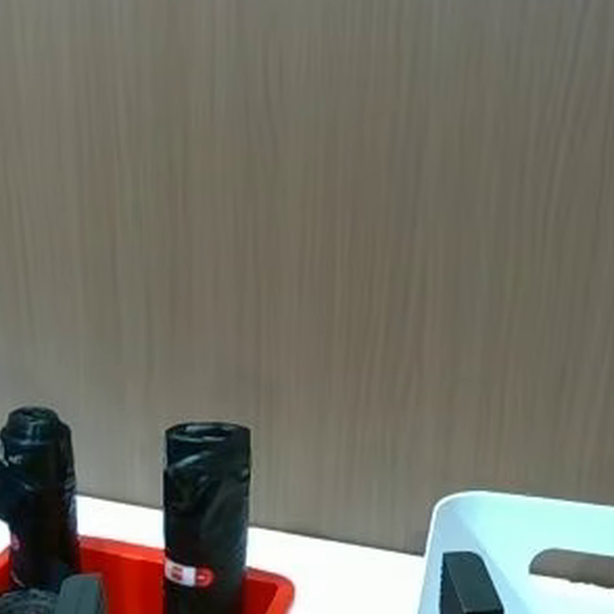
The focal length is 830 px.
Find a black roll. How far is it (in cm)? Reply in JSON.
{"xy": [205, 477], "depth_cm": 41.4}
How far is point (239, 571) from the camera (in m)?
0.438
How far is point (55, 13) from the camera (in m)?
0.576
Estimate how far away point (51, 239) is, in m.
0.628
